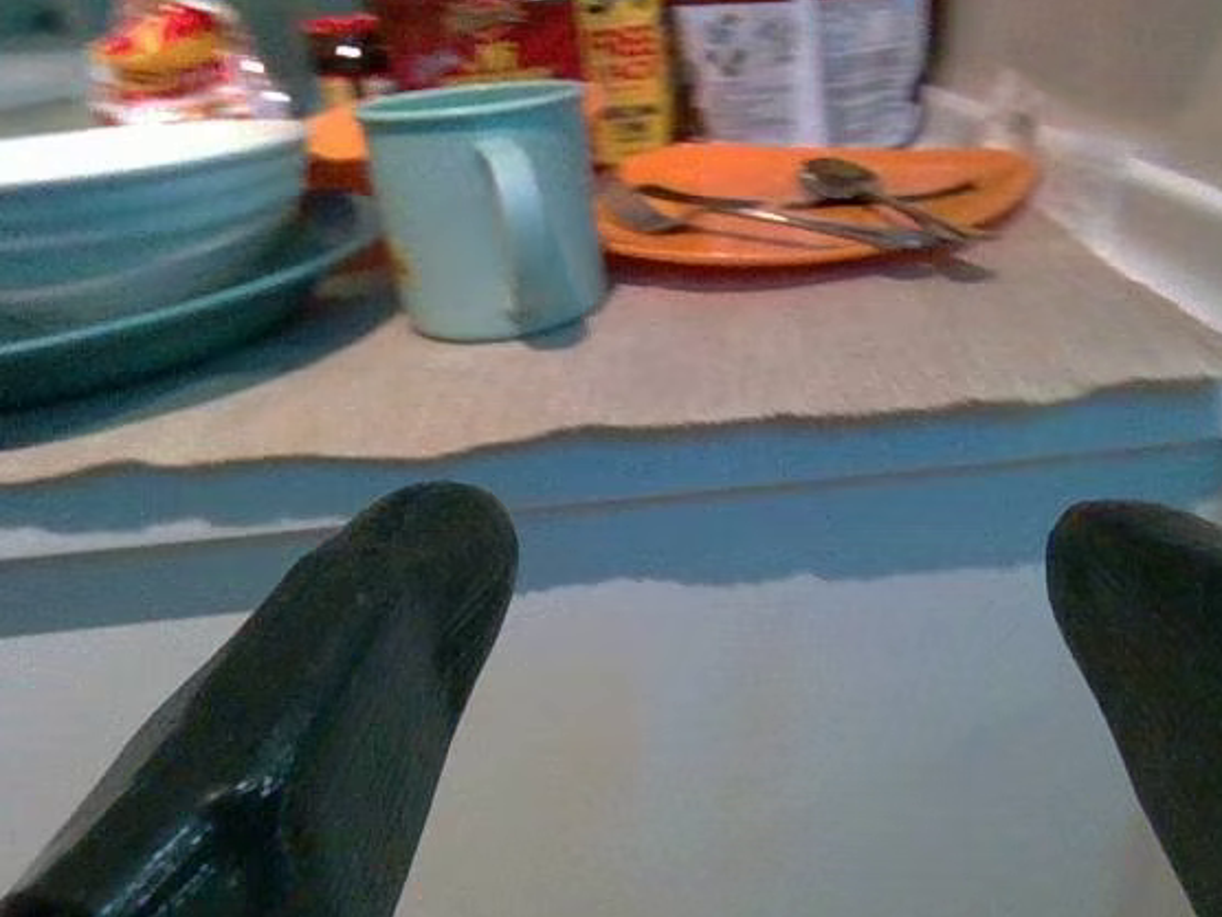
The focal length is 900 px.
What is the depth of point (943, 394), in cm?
26.0
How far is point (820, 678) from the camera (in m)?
0.339
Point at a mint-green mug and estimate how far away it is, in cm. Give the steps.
Position in the image: (480, 168)
Opposite edges: (385, 224), (593, 198)
Apparent span = √((593 − 385)² + (224 − 198)²) = 210 px
Actual span ≈ 7.1 cm
Distance from the camera = focal length × actual span ÷ apparent span = 900 × 7.1 ÷ 210 = 30.4 cm
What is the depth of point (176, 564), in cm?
28.4
